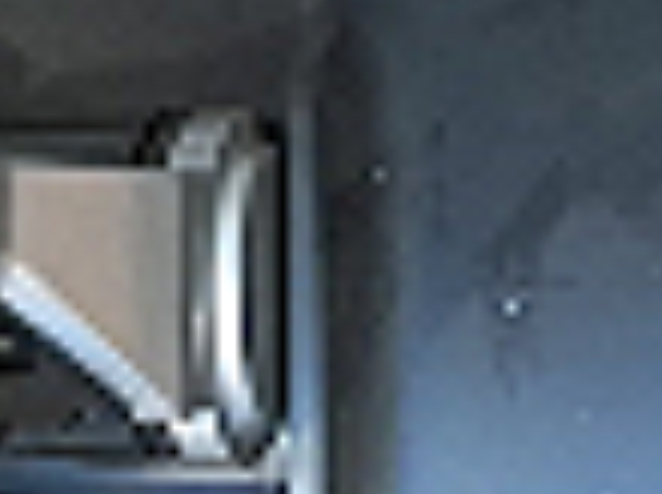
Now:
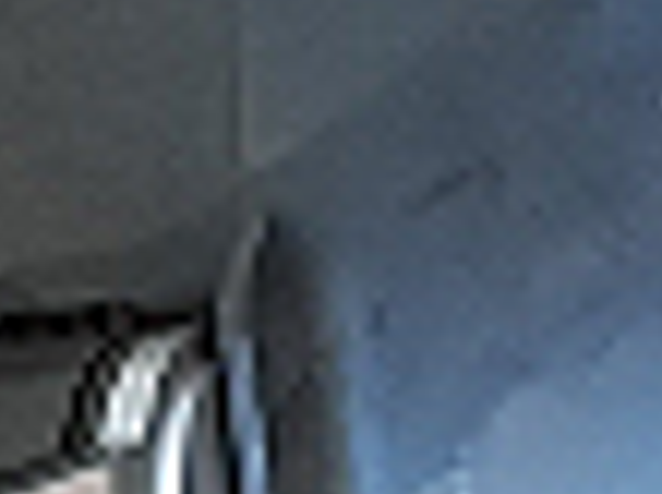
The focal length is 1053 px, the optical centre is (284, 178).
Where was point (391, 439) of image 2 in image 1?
[440, 251]
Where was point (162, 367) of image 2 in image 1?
[222, 136]
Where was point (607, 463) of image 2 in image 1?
[661, 285]
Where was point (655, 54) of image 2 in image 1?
out of view
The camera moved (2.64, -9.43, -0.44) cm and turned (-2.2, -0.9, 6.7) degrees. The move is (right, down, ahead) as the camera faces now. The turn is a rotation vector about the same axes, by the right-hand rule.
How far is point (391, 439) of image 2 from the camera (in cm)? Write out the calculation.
In image 1: (440, 251)
Lens distortion: small
With the camera's turn undone = (440, 251) rotated by (2.2, 0.9, -6.7) degrees = (462, 191)
Parallax in y = 191 - 439 = -248 px
Pixels from centre = 191 - 178 = 13 px
Depth = (focal length × move down - pixels from centre × move ahead) / parallax = (1053 × (-9.43) - 13 × (-0.44)) / (-248) = (-9929.79 - (-5.72)) / (-248) = -9924.07 / (-248) = 40.0 cm
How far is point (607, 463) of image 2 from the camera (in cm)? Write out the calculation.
In image 1: (661, 285)
Lens distortion: small
With the camera's turn undone = (661, 285) rotated by (2.2, 0.9, -6.7) degrees = (686, 199)
Parallax in y = 199 - 463 = -264 px
Pixels from centre = 199 - 178 = 21 px
Depth = (focal length × move down - pixels from centre × move ahead) / parallax = (1053 × (-9.43) - 21 × (-0.44)) / (-264) = (-9929.79 - (-9.24)) / (-264) = -9920.55 / (-264) = 37.6 cm
